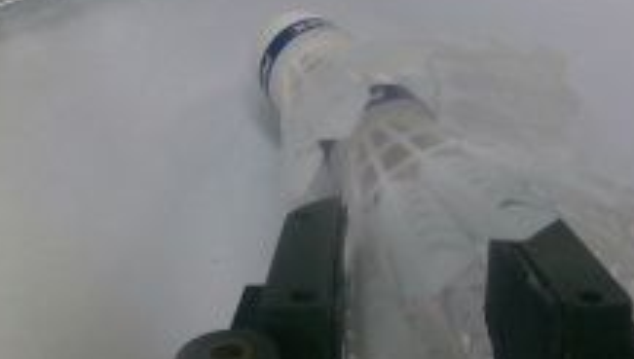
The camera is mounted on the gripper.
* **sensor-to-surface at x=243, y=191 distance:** 160 mm
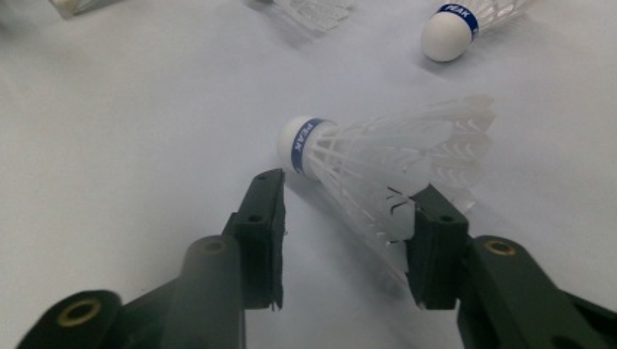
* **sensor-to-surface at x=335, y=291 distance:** 116 mm
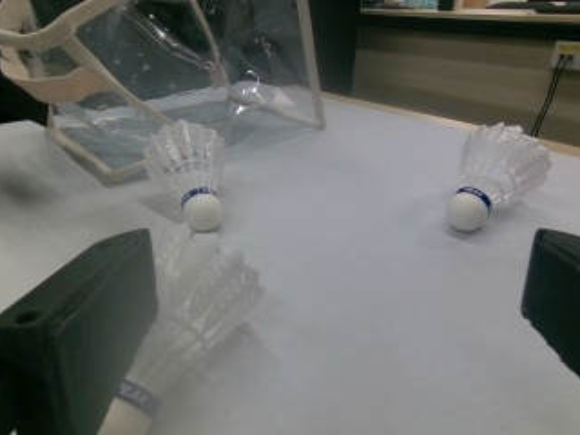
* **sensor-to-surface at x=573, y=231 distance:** 255 mm
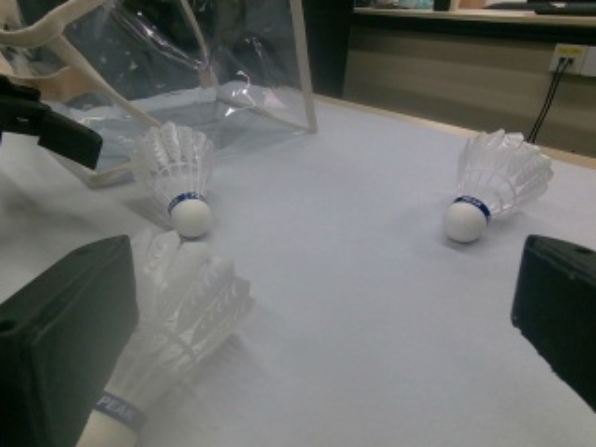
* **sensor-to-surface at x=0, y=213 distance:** 287 mm
